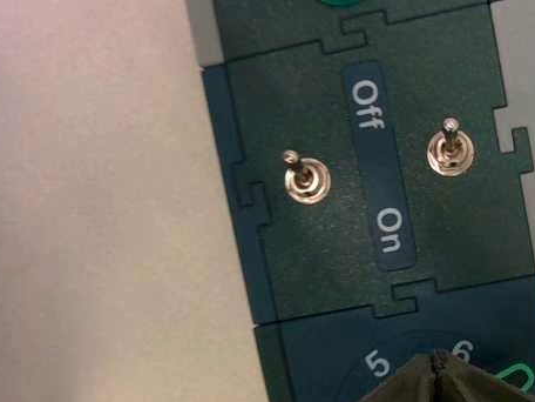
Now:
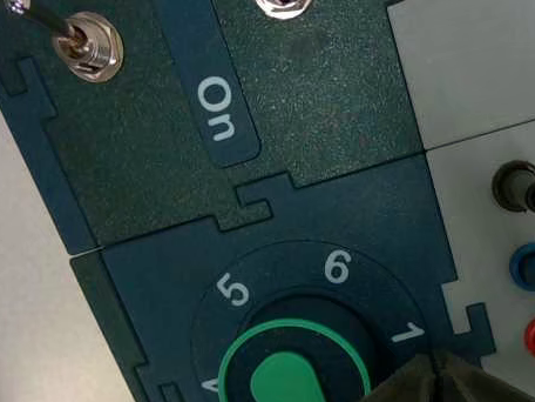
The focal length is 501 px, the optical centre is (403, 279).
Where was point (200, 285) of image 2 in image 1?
[352, 357]
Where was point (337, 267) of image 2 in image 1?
[461, 353]
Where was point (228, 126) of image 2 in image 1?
[395, 242]
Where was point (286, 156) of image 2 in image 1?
[434, 268]
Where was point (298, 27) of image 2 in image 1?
[456, 182]
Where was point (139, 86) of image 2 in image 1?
[335, 209]
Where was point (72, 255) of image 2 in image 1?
[256, 324]
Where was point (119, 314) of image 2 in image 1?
[282, 374]
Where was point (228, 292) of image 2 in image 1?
[373, 365]
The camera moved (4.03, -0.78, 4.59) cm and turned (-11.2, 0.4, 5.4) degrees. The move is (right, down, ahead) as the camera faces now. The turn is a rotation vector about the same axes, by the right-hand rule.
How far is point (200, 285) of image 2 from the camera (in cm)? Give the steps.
In image 1: (352, 357)
Lens distortion: small
Without the rotation = (352, 357) rotated by (11.2, -0.4, -5.4) degrees = (352, 263)
Disparity in x = 352 - 200 = 152 px
Pixels from centre = 352 - 403 = -51 px
Depth = (focal length * move right - pixels from centre * move ahead) / disparity = (501 * 4.03 - (-51) * 4.59) / 152 = (2019.03 - (-234.09)) / 152 = 2253.12 / 152 = 14.8 cm
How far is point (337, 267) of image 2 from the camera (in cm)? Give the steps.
In image 1: (461, 353)
Lens distortion: small
Without the rotation = (461, 353) rotated by (11.2, -0.4, -5.4) degrees = (459, 249)
Disparity in x = 459 - 337 = 122 px
Pixels from centre = 459 - 403 = 56 px
Depth = (focal length * move right - pixels from centre * move ahead) / disparity = (501 * 4.03 - 56 * 4.59) / 122 = (2019.03 - 257.04) / 122 = 1761.99 / 122 = 14.4 cm
